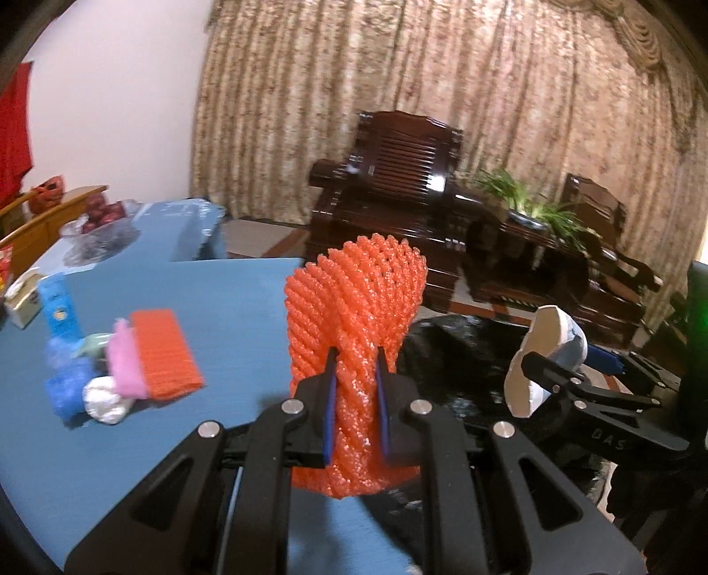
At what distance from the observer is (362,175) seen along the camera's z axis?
1666 millimetres

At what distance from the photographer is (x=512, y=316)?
142.6 centimetres

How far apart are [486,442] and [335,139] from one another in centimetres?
212.0

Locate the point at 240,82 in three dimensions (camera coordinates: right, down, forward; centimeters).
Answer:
(-96.9, -173.4, 162.2)

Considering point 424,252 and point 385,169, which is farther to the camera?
point 385,169

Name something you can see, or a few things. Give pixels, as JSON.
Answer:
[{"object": "small tissue box", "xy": [25, 297]}, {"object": "glass bowl", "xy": [95, 232]}, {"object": "orange foam net sleeve", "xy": [359, 319]}]

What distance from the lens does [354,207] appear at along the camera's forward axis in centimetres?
154.7

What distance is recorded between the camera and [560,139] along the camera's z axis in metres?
1.380

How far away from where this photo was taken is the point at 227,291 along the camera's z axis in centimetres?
41.1

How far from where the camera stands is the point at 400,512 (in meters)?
0.152

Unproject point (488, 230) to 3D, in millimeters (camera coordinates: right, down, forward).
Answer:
(805, -367, 1497)

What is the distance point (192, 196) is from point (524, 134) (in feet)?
9.466

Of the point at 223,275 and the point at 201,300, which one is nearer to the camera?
the point at 201,300

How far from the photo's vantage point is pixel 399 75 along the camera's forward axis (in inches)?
56.79

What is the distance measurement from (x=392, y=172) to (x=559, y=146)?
4.449ft

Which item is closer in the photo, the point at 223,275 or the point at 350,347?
the point at 350,347

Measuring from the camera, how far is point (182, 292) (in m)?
0.387

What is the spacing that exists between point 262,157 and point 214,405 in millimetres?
2180
